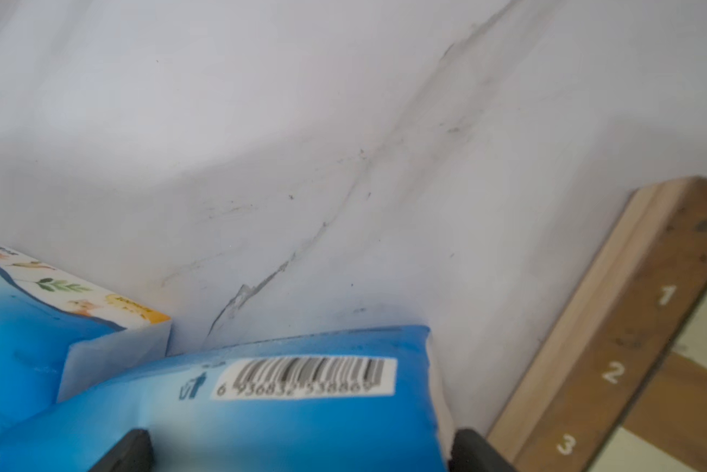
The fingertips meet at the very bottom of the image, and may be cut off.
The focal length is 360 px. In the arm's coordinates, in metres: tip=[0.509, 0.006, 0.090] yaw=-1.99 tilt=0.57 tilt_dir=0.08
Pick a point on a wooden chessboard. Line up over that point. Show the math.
Wooden chessboard: at (664, 424)
Going straight down, the gripper lands at: (349, 372)
Gap right in the picture ≈ 0.098 m
Gap up in the picture ≈ 0.003 m
Picture right, in the arm's axes = (cos(yaw), sin(yaw)) = (cos(-1.99), sin(-1.99)) = (-0.407, -0.913)
Picture up, in the arm's axes = (-sin(yaw), cos(yaw)) = (0.913, -0.407)
Move = gap right × picture right + gap up × picture up = 0.098 × (-0.407, -0.913) + 0.003 × (0.913, -0.407) = (-0.037, -0.091) m
Goal = tip + move = (0.509, 0.006) + (-0.037, -0.091) = (0.472, -0.085) m
Distance to move = √((-0.037)² + (-0.091)²) = 0.098 m
Lined up before moving (within 0.02 m)? 0.098 ≥ 0.02, so no
